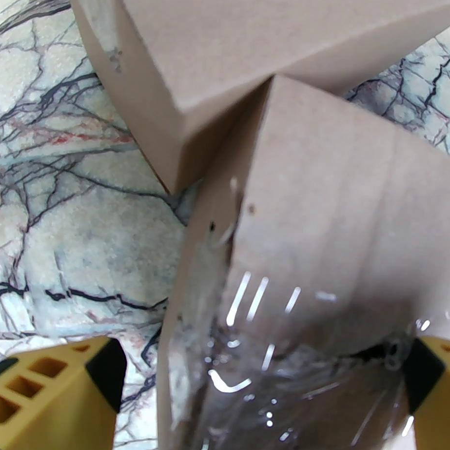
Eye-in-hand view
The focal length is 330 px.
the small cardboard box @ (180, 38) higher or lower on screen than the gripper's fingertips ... higher
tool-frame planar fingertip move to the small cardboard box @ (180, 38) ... left by 0.01 metres and up by 0.09 metres
